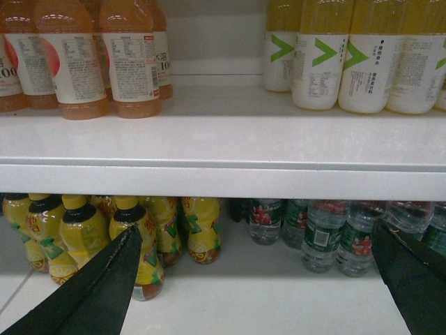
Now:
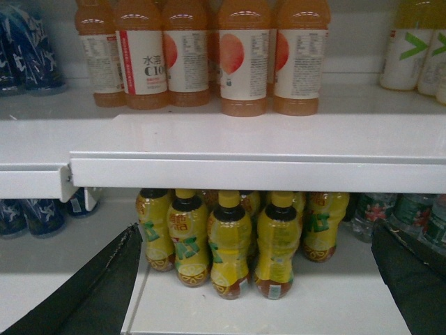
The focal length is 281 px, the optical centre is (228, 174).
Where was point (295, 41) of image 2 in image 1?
[111, 44]
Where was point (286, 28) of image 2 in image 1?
[103, 32]
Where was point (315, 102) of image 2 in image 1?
[152, 104]
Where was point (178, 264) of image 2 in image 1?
[49, 265]
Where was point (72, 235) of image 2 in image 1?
out of view
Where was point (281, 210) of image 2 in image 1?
[126, 212]
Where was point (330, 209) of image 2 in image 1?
[196, 210]
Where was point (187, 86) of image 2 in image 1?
[35, 89]
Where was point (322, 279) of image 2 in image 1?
[200, 281]
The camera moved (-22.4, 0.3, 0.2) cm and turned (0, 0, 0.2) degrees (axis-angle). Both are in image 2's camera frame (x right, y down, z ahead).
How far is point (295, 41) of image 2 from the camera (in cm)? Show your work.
Same point in image 1: (111, 44)
Lens distortion: small
With the camera's turn undone = (111, 44) rotated by (0, 0, -0.2) degrees = (111, 44)
Parallax in x = 111 - 295 = -184 px
Pixels from centre = 111 - 228 = -117 px
Depth = (focal length * move right - pixels from centre * move ahead) / parallax = (281 * (-22.4) - (-117) * 0.2) / (-184) = (-6294.4 - (-23.4)) / (-184) = -6271 / (-184) = 34.1 cm
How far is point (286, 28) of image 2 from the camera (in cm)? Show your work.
Same point in image 1: (103, 32)
Lens distortion: small
With the camera's turn undone = (103, 32) rotated by (0, 0, -0.2) degrees = (103, 32)
Parallax in x = 103 - 286 = -183 px
Pixels from centre = 103 - 228 = -125 px
Depth = (focal length * move right - pixels from centre * move ahead) / parallax = (281 * (-22.4) - (-125) * 0.2) / (-183) = (-6294.4 - (-25)) / (-183) = -6269.4 / (-183) = 34.3 cm
